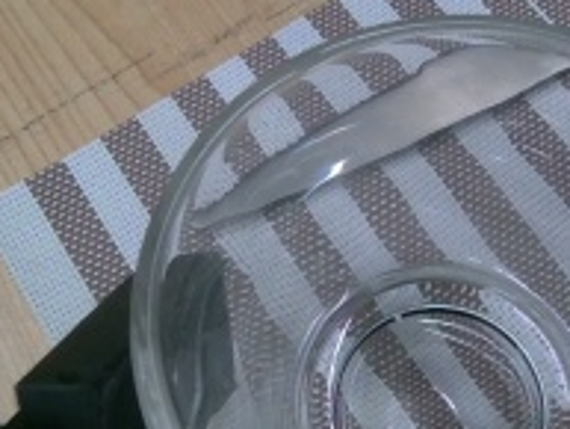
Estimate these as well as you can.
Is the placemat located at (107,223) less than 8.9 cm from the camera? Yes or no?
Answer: no
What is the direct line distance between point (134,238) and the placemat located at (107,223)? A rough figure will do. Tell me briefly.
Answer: Estimated: 1 cm.
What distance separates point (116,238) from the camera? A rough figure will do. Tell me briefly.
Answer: 18 cm.
